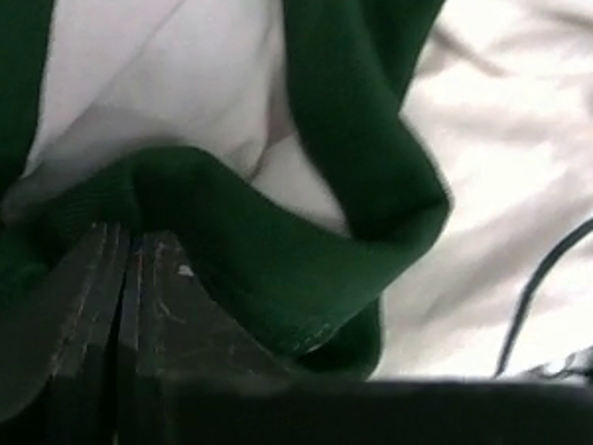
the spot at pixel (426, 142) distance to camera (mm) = 180
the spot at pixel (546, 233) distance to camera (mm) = 186
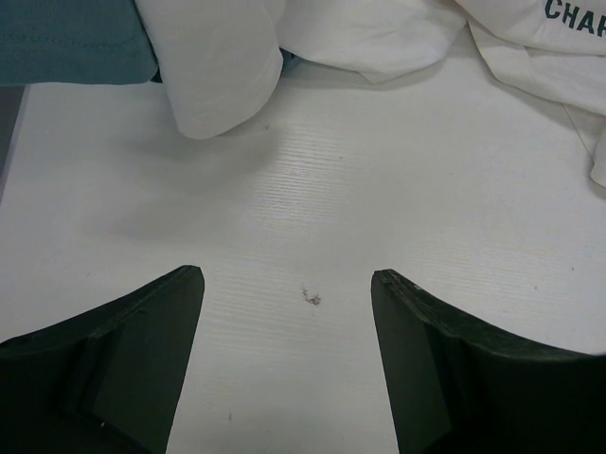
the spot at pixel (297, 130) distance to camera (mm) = 340
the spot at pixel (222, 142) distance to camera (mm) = 338
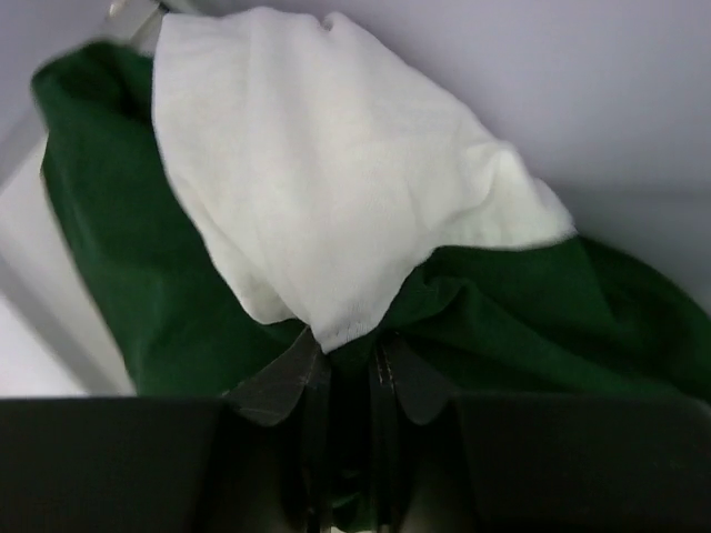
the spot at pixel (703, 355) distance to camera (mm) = 154
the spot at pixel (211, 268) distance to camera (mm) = 166
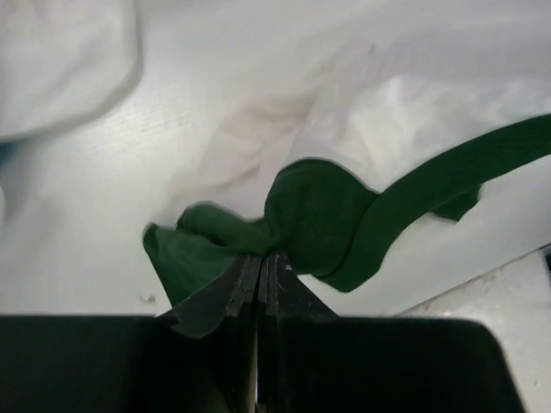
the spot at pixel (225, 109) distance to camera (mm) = 393
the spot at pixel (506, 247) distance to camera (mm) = 448
